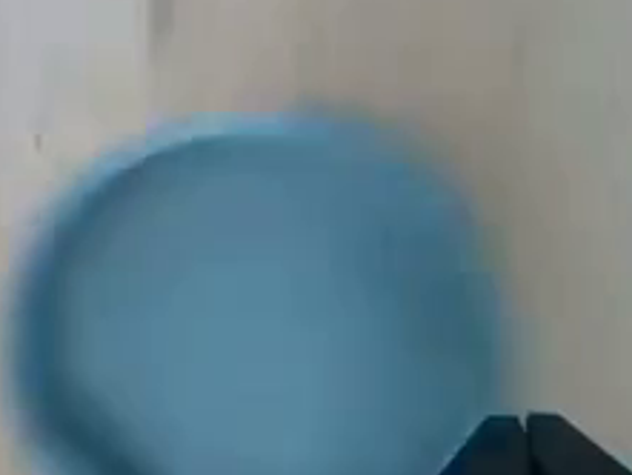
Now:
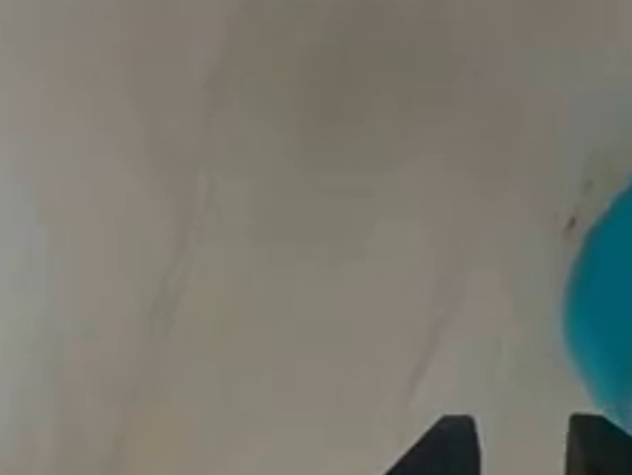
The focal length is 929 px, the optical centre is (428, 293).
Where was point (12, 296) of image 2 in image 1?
out of view
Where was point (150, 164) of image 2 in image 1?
out of view
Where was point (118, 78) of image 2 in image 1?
out of view
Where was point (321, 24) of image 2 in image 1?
out of view
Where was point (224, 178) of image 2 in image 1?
out of view
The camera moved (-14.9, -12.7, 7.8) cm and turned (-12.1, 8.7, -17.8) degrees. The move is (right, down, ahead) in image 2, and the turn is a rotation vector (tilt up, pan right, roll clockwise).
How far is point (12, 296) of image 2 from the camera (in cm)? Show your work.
In image 1: out of view, so can't triangulate
Depth by eye ~ 14.5 cm
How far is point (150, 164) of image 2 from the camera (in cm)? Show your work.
In image 1: out of view, so can't triangulate
Depth by eye ~ 13.9 cm
